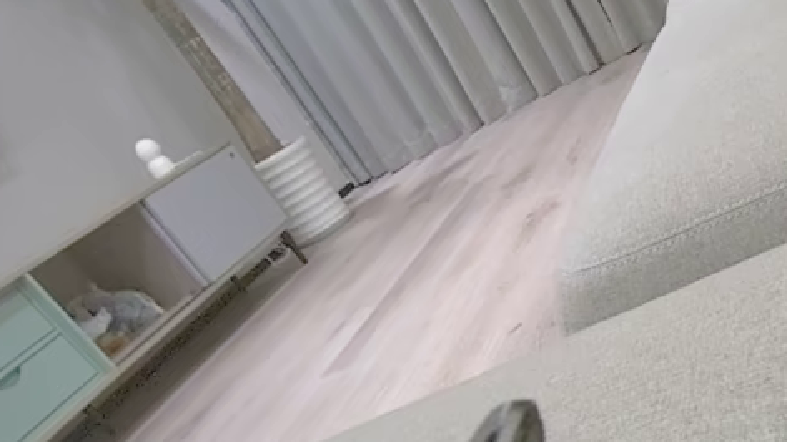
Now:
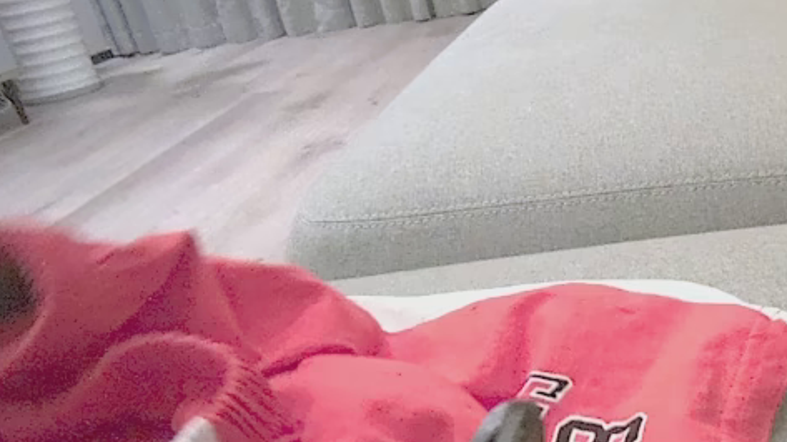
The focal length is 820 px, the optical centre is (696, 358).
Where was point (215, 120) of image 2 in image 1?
[448, 215]
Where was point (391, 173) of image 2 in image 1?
[627, 210]
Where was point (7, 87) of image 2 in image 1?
[284, 237]
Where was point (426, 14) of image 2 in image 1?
[595, 64]
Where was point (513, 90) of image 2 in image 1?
[711, 100]
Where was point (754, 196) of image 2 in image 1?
out of view
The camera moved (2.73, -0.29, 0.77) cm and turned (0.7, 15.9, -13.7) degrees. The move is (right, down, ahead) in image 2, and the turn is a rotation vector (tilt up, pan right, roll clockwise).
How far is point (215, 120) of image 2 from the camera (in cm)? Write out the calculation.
Same point in image 1: (448, 215)
Lens distortion: small
With the camera's turn undone = (448, 215) rotated by (-0.7, -15.9, 13.7) degrees = (221, 117)
Parallax in x = 221 - 215 = 6 px, too small to triangulate
Depth by eye ≈ 229.3 cm
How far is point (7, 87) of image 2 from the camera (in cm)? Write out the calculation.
Same point in image 1: (284, 237)
Lens distortion: too large to triangulate
Depth by eye ≈ 253.3 cm
